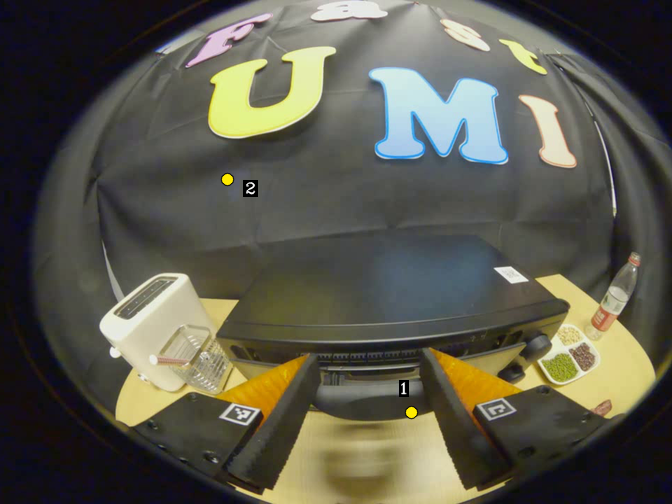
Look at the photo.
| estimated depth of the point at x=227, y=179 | 45.6 cm |
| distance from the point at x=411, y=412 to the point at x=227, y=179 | 56.5 cm |
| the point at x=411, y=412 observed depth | 12.4 cm |
